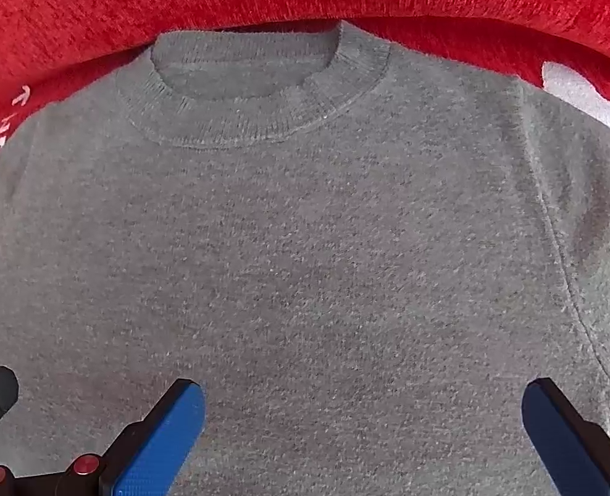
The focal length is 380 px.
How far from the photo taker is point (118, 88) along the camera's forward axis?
0.211 m

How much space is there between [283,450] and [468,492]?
0.082 metres

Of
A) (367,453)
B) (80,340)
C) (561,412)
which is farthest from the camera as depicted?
(80,340)

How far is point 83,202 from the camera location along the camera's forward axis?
19.6 cm

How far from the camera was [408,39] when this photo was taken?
0.670 feet

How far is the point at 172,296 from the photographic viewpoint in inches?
6.70

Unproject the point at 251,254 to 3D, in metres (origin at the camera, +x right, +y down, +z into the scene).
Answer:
(-0.024, 0.003, 0.169)

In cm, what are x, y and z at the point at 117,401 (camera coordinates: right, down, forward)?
(-9.5, 7.2, 16.1)

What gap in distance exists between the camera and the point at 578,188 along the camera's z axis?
0.151 metres

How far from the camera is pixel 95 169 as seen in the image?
20.1 centimetres

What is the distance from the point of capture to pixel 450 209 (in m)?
0.160

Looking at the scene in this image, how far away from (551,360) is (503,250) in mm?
54

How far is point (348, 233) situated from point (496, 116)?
0.098m

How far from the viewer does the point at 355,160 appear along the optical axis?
0.569 ft

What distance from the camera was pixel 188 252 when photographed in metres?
0.175

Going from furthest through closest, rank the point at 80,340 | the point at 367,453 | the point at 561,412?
the point at 80,340 > the point at 367,453 > the point at 561,412

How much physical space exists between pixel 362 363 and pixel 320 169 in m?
0.089

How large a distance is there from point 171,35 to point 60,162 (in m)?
0.105

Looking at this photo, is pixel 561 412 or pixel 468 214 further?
pixel 468 214

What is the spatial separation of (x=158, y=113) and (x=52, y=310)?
4.99 inches

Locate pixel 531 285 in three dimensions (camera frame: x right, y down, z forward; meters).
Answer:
(0.098, 0.015, 0.144)

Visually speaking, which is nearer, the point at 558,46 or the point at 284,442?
the point at 284,442

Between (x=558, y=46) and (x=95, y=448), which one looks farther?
(x=558, y=46)
